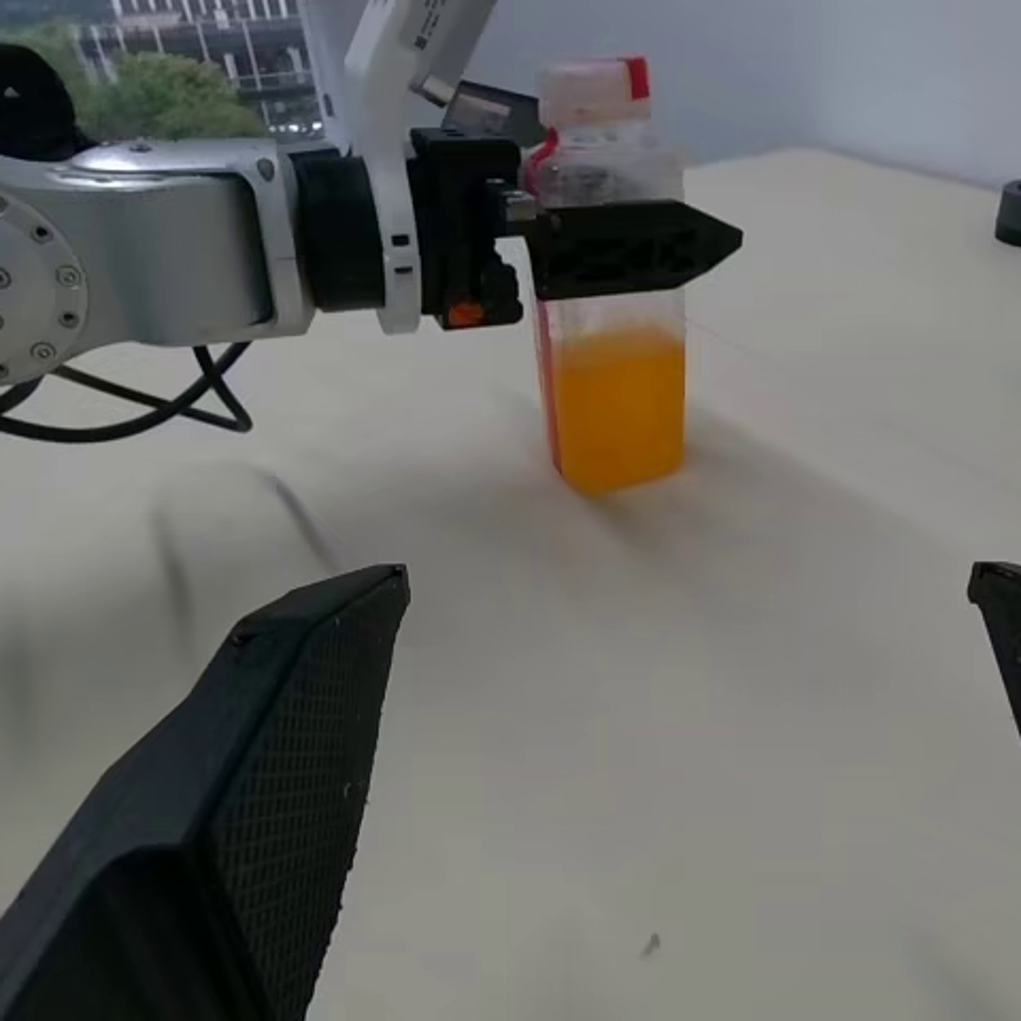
Taking its longest dimension, the white cap measures about 0.035 metres.
Comparing the bottle and the white cap, the smaller distance from the camera belongs to the white cap.
